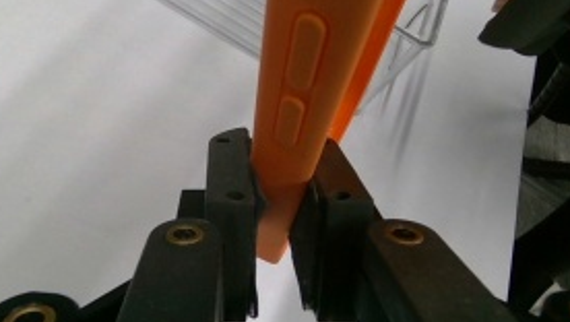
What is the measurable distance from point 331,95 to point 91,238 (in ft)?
0.554

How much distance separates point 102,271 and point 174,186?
0.057 meters

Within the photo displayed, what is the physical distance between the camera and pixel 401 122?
0.325m

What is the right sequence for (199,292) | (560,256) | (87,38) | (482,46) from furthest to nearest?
(560,256), (482,46), (87,38), (199,292)

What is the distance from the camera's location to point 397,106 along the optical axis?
33.2 cm

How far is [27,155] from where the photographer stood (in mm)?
209

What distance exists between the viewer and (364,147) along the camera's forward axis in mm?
300

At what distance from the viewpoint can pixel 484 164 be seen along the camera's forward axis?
1.113 feet

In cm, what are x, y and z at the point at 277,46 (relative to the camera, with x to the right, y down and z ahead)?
(-0.1, -1.7, 6.9)

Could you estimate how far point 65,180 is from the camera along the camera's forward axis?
0.692 feet

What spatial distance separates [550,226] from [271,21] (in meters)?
0.517

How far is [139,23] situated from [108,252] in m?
0.148

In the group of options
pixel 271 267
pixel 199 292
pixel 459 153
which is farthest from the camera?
pixel 459 153

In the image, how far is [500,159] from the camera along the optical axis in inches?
13.75

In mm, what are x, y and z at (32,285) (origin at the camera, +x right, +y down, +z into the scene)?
(-110, 54, 183)

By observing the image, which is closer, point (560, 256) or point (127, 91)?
point (127, 91)

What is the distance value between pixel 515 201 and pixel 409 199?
3.63 inches

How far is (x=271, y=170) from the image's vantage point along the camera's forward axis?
0.092m

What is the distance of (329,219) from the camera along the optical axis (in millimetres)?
84

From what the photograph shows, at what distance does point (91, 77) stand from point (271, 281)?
0.150 meters

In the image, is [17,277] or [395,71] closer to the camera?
[17,277]

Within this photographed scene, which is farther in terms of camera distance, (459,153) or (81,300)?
(459,153)

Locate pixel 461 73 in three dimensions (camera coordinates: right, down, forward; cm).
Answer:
(14.2, -7.1, 38.1)
